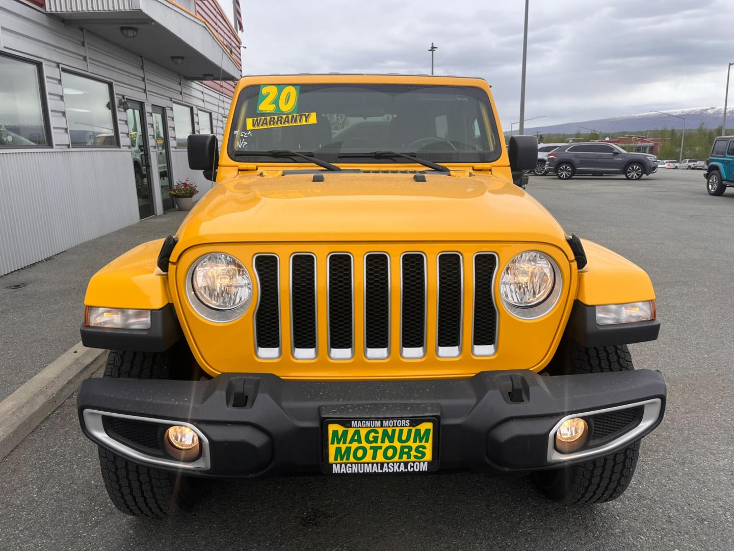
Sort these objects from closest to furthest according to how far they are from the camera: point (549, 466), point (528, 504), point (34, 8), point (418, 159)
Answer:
point (549, 466), point (528, 504), point (418, 159), point (34, 8)

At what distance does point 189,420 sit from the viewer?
5.76ft

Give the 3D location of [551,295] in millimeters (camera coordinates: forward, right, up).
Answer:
(1971, 647, -69)

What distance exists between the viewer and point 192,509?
238cm

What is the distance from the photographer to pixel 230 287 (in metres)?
1.91

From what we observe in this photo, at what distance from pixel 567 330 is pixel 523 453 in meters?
0.52

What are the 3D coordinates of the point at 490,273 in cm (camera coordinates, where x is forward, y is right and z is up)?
(192, 42, 1)

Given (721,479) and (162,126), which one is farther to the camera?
(162,126)

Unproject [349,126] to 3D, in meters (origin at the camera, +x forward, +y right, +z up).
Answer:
(3.33, -0.10, 0.88)

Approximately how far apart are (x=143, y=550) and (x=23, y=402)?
1.44 metres

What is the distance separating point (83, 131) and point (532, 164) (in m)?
7.35

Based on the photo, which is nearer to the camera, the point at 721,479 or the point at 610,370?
the point at 610,370

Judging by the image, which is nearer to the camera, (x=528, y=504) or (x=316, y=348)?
(x=316, y=348)

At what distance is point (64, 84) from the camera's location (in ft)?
25.2

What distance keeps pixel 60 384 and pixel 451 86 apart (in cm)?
300

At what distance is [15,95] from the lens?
6.62 metres

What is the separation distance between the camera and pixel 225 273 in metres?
1.90

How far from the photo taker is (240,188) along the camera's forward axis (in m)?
2.60

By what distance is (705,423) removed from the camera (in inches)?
123

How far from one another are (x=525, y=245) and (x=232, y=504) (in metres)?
1.65

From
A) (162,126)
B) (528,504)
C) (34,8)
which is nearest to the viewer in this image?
(528,504)

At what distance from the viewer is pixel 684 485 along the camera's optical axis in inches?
100.0

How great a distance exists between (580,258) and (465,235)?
1.52 feet
